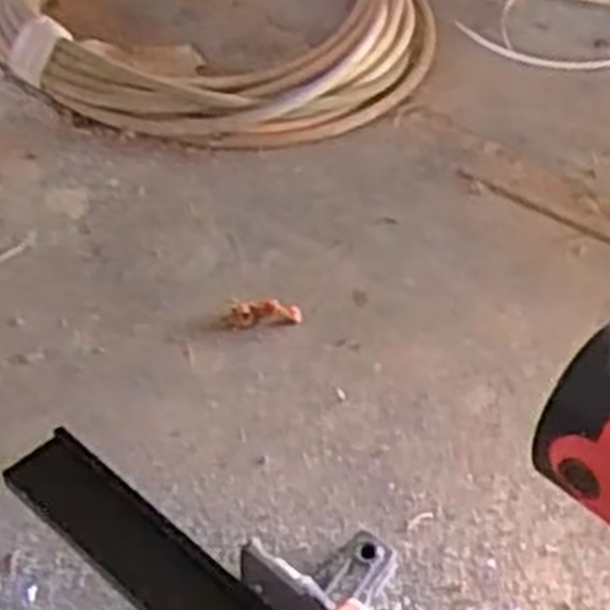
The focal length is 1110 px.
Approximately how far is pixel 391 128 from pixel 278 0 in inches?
10.32

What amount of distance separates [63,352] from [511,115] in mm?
478

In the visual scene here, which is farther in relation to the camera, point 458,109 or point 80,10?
point 80,10

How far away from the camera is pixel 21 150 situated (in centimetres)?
101.9

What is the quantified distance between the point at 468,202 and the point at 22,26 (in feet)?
1.526

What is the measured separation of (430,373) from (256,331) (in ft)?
0.469

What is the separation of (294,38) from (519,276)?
404 millimetres

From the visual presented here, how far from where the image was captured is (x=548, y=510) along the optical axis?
77.2 centimetres

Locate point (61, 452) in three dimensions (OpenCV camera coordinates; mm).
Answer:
(-146, 89, 688)

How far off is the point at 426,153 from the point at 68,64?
0.348 meters

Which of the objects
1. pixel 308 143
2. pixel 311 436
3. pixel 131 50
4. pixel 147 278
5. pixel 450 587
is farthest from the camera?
pixel 131 50

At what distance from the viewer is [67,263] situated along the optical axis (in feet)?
3.076

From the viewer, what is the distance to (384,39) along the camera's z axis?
108.0 cm

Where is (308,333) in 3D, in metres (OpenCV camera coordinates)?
(0.003, 0.023, 0.885)

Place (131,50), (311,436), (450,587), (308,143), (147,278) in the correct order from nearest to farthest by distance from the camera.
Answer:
(450,587) → (311,436) → (147,278) → (308,143) → (131,50)

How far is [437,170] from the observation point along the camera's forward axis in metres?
1.024

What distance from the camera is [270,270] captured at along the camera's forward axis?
93.5cm

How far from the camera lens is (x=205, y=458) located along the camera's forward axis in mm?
799

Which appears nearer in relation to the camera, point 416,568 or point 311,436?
point 416,568

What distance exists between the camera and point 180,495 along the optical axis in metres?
0.775

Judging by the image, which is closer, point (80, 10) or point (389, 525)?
point (389, 525)

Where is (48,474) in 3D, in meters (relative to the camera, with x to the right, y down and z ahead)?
(-0.152, 0.101, 0.681)

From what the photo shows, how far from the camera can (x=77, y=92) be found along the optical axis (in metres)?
1.069
